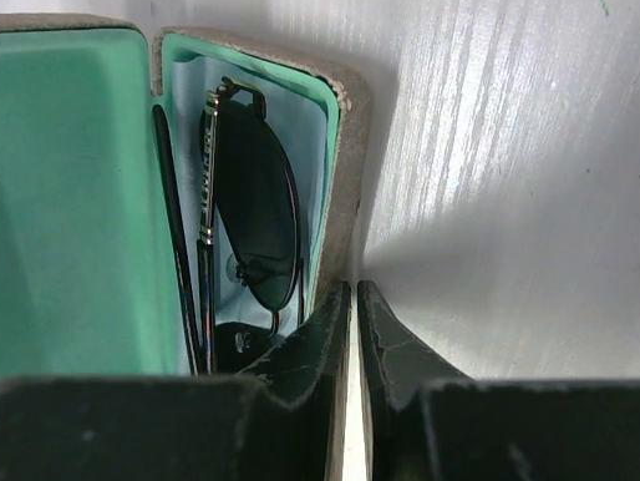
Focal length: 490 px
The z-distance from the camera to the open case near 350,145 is 11.9 cm.
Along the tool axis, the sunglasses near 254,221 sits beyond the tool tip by 1.1 cm.
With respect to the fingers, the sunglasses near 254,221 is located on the left.
